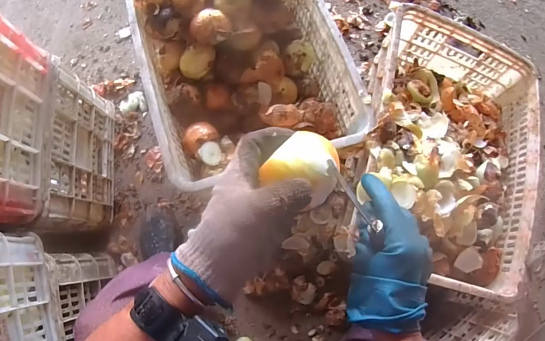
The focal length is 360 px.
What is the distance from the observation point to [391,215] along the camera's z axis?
316 millimetres

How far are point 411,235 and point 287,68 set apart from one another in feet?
1.658

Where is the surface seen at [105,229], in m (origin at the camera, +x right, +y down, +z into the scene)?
(-0.390, 0.127, 0.755)

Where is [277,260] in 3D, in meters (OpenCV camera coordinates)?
(0.011, 0.188, 0.734)

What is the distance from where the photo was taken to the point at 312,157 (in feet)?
0.945

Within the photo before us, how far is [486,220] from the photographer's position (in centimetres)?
61.1

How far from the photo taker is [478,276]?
608 millimetres

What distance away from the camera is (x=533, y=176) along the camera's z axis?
1.827 ft

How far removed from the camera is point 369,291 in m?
0.305

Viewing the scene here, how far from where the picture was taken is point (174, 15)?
0.648 metres

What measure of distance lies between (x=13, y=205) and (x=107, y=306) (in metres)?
0.263

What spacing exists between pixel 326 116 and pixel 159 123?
319 mm

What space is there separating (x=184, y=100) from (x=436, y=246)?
1.824 feet

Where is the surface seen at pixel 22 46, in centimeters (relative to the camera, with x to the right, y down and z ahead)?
(-40.7, -23.1, 46.1)

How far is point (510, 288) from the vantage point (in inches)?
20.16

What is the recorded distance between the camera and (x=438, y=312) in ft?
2.401
